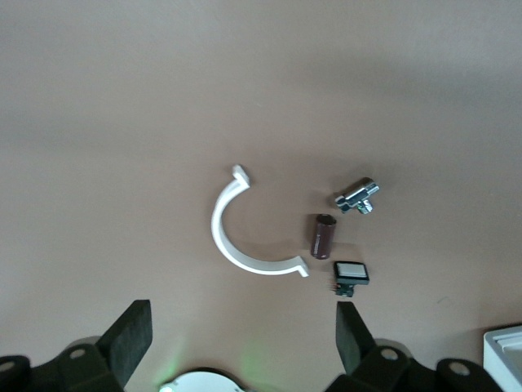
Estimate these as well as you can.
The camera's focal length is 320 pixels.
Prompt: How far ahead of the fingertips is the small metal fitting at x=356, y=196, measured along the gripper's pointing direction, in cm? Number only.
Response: 26.2

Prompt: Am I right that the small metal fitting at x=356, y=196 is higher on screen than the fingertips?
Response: yes

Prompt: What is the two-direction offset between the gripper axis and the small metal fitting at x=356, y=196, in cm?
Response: right by 13.3 and up by 4.4

